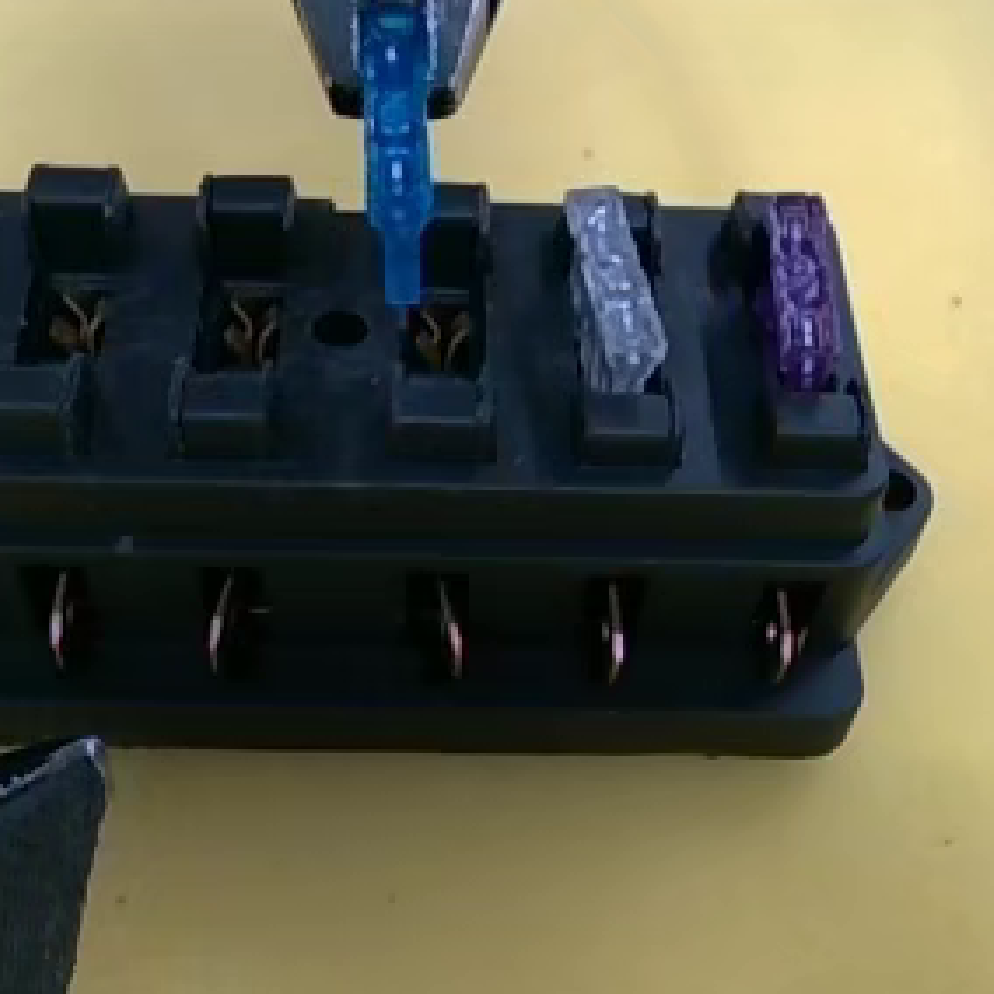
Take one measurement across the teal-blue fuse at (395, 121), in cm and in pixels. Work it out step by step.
True size ≈ 2.3 cm
Opposite edges: (392, 1), (400, 309)
Apparent size = √((400 - 392)² + (309 - 1)²) = 308 px
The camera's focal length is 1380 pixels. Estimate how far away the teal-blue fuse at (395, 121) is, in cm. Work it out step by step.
Depth = focal length · true size / apparent size = 1380 · 2.3 / 308 = 10.3 cm
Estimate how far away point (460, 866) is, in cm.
11.9
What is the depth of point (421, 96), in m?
0.10
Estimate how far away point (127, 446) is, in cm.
10.9
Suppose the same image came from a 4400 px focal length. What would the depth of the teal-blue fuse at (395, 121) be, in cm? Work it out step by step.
Depth = focal length · true size / apparent size = 4400 · 2.3 / 308 = 32.9 cm
